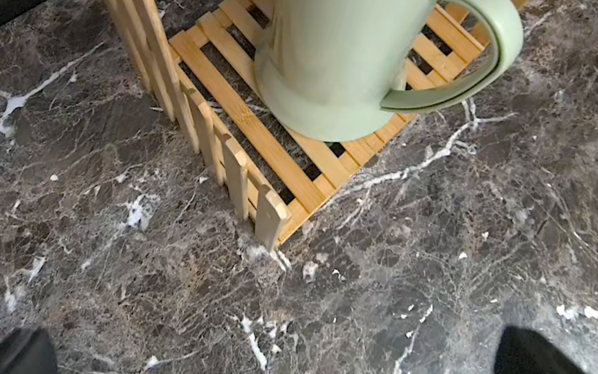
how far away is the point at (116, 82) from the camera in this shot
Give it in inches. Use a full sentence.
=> The distance from the camera to the point at (116, 82) is 17.5 in.
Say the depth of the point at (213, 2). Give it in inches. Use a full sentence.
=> The range from the camera to the point at (213, 2) is 18.6 in.
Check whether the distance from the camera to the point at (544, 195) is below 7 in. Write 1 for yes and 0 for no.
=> 0
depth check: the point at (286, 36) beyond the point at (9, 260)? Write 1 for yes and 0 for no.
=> 0
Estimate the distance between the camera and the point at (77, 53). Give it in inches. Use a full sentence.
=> The camera sees the point at (77, 53) at a depth of 17.6 in.
